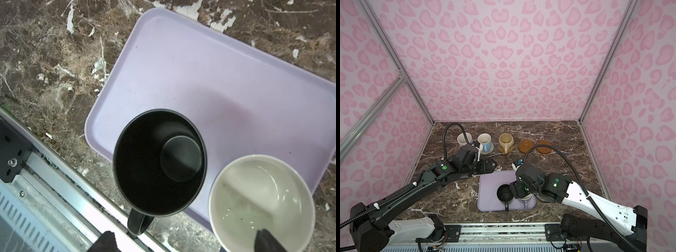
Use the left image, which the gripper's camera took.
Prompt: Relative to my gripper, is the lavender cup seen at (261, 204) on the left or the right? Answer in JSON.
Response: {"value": "right"}

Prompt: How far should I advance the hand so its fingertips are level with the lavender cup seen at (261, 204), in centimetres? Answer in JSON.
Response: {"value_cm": 11.8}

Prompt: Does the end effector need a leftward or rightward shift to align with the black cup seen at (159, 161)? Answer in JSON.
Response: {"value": "left"}

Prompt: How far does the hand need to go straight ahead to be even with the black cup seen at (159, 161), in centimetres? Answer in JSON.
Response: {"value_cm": 16.3}

